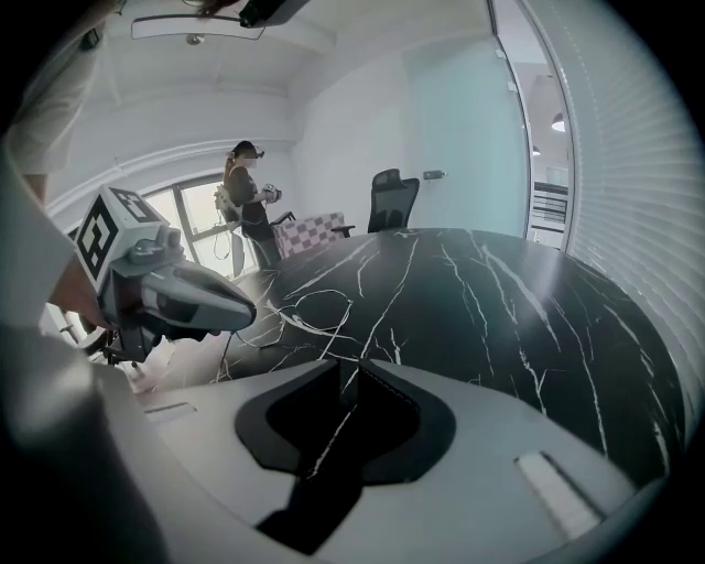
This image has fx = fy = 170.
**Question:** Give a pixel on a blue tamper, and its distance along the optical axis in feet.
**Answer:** There isn't a blue tamper in this view.

**Question:** What's the z-distance of the person at (247, 209) from the camera?
**Answer:** About 4.2 feet.

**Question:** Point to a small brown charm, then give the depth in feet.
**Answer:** I don't see any small brown charm in this image.

**Question:** Say the depth of the spot at pixel (313, 240).
**Answer:** About 4.8 feet.

